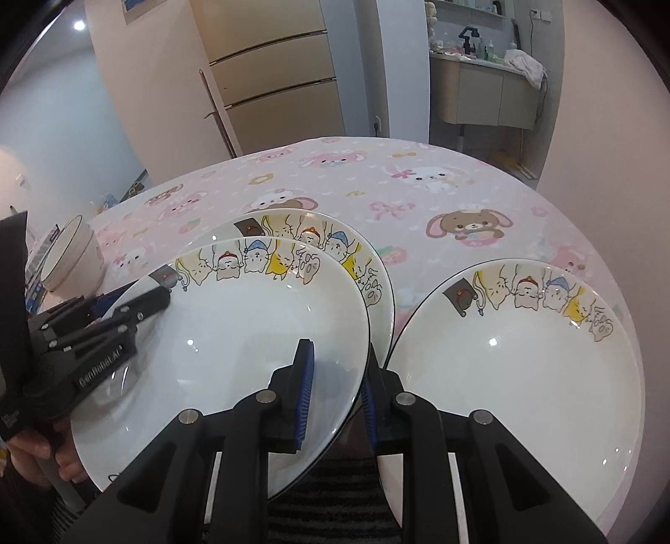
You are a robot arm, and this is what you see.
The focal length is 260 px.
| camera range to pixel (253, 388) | 15 centimeters |
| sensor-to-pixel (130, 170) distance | 238 centimeters |
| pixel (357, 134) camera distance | 157 centimeters |
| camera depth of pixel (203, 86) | 108 centimeters |
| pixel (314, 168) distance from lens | 32 centimeters |
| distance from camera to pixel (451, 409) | 13 centimeters |
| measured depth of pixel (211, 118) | 125 centimeters |
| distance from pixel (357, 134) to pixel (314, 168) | 153 centimeters |
